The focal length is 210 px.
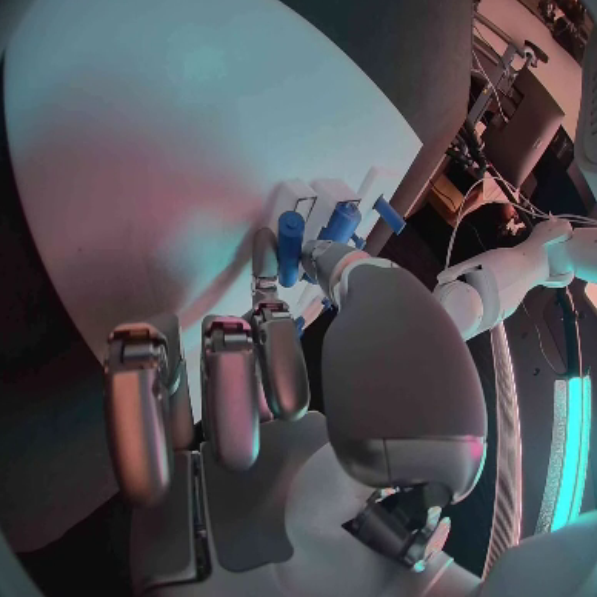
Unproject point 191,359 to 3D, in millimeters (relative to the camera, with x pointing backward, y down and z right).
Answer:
(-154, 40, -88)

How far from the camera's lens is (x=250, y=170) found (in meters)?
0.087

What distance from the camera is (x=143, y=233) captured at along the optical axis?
6.6cm

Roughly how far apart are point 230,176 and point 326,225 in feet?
0.243

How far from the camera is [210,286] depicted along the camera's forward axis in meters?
0.119

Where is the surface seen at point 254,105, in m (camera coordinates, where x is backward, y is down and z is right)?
(-0.066, -0.060, -0.018)

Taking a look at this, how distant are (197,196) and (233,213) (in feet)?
0.075

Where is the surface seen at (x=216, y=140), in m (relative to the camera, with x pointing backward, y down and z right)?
(-0.066, -0.047, -0.031)

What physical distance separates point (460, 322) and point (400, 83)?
27.4 cm

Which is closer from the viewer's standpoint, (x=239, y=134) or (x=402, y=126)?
(x=239, y=134)

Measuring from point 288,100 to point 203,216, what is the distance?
2.19 inches

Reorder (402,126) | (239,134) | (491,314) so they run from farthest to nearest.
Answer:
(491,314) → (402,126) → (239,134)

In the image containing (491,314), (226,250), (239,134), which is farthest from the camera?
(491,314)

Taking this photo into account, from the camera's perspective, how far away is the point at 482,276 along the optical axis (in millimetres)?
263

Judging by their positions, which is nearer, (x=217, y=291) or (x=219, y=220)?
(x=219, y=220)

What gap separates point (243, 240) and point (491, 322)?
0.387 metres

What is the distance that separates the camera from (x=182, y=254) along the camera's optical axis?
88 mm

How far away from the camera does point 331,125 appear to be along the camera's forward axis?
0.337 feet

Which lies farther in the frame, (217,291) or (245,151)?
(217,291)

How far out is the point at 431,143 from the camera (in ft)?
0.976

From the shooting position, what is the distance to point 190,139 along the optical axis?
5.8 centimetres

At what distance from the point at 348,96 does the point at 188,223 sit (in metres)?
0.102

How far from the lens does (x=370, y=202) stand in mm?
214
